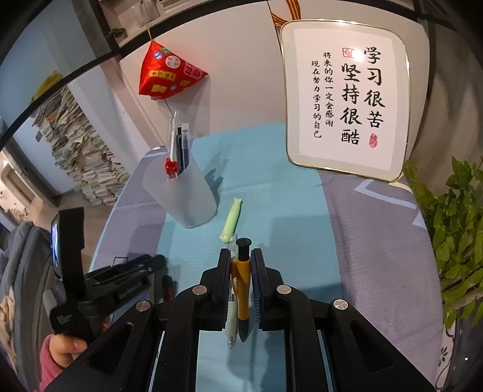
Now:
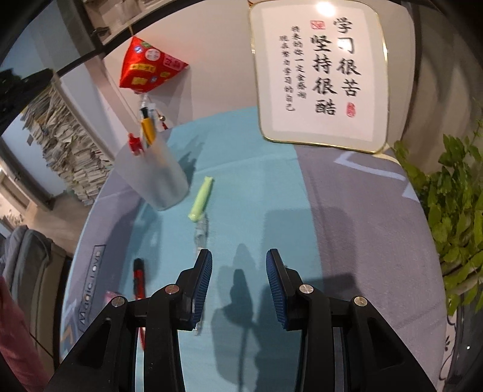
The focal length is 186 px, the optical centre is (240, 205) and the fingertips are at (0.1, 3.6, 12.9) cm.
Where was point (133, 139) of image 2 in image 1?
[170, 164]
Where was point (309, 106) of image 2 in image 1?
[336, 135]
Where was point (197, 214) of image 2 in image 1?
[228, 235]
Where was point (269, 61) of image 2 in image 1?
[299, 85]
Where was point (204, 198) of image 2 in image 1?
[234, 220]
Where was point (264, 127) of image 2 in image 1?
[291, 151]
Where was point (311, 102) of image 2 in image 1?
[337, 131]
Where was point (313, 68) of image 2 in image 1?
[342, 97]
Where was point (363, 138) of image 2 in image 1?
[382, 168]
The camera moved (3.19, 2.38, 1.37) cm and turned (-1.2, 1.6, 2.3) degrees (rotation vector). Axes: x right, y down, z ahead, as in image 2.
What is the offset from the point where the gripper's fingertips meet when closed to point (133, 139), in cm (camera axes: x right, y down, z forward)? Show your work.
In image 1: (170, 164)
Lens distortion: too large to triangulate
Estimated depth ≈ 15.9 cm
Right of the camera ≈ -10.8 cm
Down from the camera ≈ -6.8 cm
Offset = (right, down, depth) − fingertips = (-10.8, -6.8, 15.9) − (0.1, 3.6, 12.9) = (-10.9, -10.4, 3.0) cm
Between the fingers? no
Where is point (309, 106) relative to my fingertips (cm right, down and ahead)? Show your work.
In image 1: (336, 135)
Lens distortion: too large to triangulate
Estimated depth ≈ 21.6 cm
Right of the camera ≈ 9.5 cm
Down from the camera ≈ -13.6 cm
Offset = (right, down, depth) − fingertips = (9.5, -13.6, 21.6) − (0.1, 3.6, 12.9) = (9.4, -17.2, 8.7) cm
Between the fingers? no
